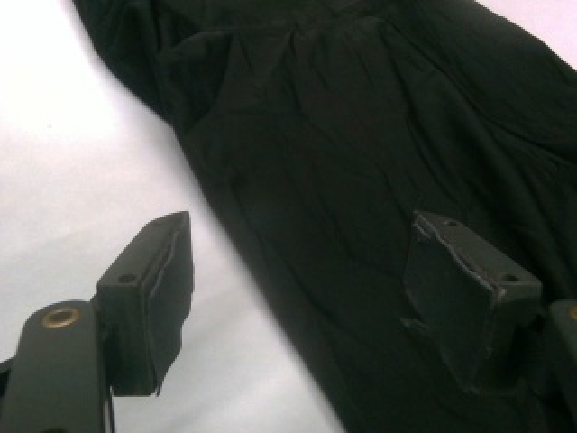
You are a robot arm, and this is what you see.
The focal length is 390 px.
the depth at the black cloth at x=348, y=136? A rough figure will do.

about 20 cm

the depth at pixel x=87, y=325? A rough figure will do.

about 6 cm

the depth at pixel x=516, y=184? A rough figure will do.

about 21 cm

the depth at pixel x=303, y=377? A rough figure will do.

about 13 cm

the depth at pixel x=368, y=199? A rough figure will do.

about 18 cm

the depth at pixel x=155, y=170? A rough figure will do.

about 16 cm

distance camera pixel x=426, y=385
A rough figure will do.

about 14 cm

